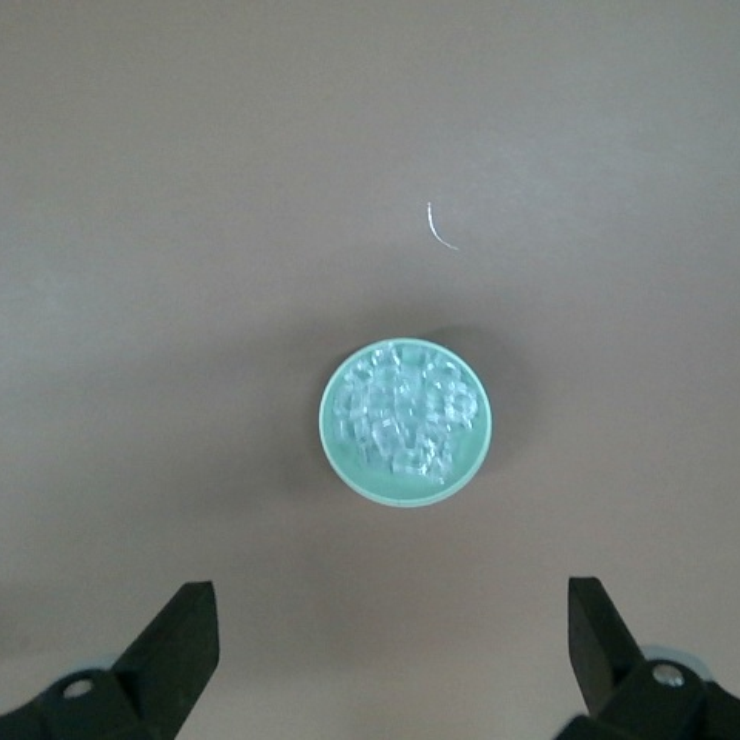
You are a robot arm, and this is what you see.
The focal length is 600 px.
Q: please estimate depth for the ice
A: 47.9 cm from the camera.
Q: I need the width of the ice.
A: Maybe 10.3 cm.
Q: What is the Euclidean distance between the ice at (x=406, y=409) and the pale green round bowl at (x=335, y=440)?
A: approx 6.2 cm
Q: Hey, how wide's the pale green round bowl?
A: Best guess: 13.3 cm.
